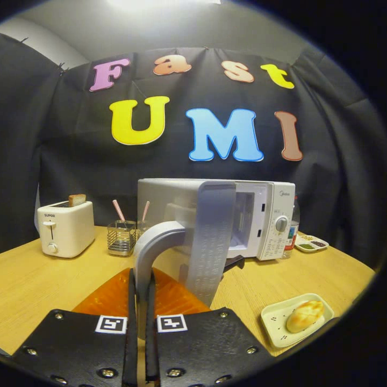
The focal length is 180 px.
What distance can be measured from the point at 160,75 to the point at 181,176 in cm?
68.6

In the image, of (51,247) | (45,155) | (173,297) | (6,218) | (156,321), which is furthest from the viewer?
(45,155)

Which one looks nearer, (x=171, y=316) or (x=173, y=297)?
(x=171, y=316)

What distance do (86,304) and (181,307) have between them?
55 mm

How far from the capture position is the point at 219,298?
290mm

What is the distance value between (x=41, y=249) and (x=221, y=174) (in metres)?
0.766

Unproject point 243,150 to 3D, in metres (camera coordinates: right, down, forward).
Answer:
(0.231, -0.213, 0.746)

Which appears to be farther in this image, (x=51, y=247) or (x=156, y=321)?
(x=51, y=247)

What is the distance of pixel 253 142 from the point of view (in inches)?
29.38

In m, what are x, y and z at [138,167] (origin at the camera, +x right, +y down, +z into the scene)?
(-0.242, -0.137, 0.753)

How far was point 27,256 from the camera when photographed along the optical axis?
1.024ft

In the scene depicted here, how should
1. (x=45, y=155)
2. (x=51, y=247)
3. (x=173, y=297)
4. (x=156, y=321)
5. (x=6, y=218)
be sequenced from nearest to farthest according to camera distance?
(x=156, y=321)
(x=173, y=297)
(x=51, y=247)
(x=6, y=218)
(x=45, y=155)

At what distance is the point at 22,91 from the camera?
0.421 metres

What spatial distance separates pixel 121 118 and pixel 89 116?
0.198 m

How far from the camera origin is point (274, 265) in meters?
0.425

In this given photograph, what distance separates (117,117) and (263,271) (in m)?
0.927

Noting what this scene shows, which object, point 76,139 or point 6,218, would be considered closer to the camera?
point 6,218

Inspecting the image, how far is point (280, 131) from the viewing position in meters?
0.754

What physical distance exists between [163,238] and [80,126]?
937 millimetres

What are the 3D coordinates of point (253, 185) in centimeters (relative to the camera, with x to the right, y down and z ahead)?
(15.0, -2.2, 41.8)

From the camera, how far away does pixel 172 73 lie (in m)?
0.765

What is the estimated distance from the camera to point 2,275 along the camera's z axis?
0.177 metres

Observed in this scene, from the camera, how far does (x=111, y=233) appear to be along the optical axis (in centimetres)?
46.6
